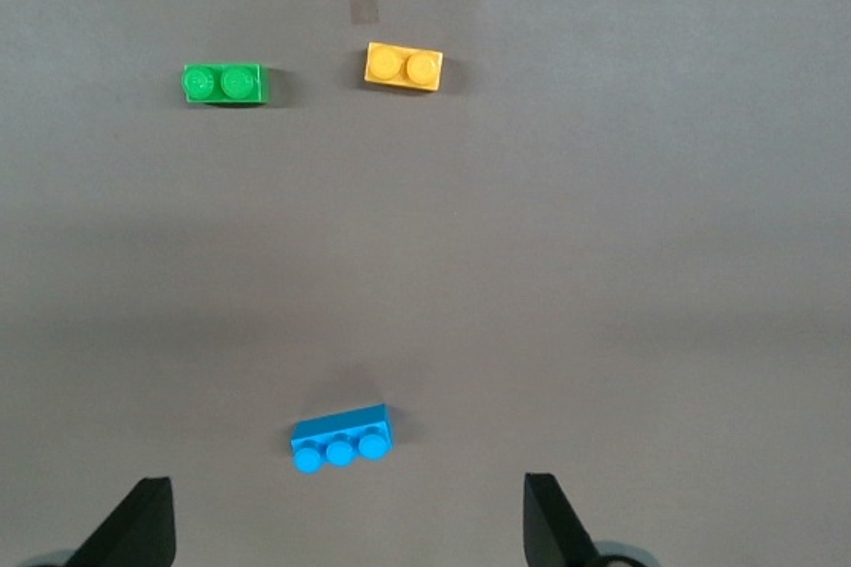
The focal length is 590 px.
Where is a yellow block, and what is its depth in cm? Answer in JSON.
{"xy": [392, 64], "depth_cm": 48.0}
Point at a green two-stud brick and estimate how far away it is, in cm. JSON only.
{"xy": [234, 84], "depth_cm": 47.8}
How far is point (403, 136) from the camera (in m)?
0.540
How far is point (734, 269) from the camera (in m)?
0.570
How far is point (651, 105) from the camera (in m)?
0.535
